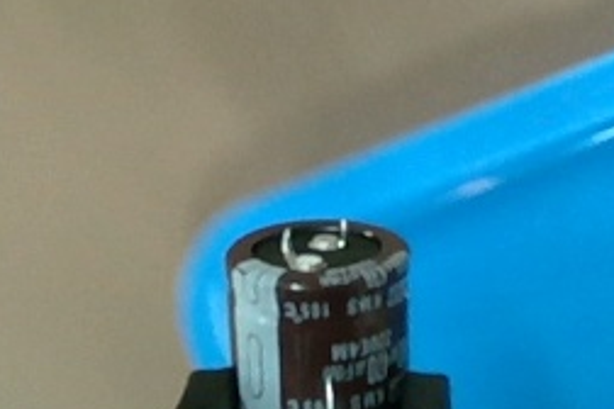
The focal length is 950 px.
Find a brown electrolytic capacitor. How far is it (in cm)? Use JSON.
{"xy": [322, 349], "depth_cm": 14.3}
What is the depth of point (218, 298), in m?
0.263
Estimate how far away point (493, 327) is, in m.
0.278
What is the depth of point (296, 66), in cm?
28.1
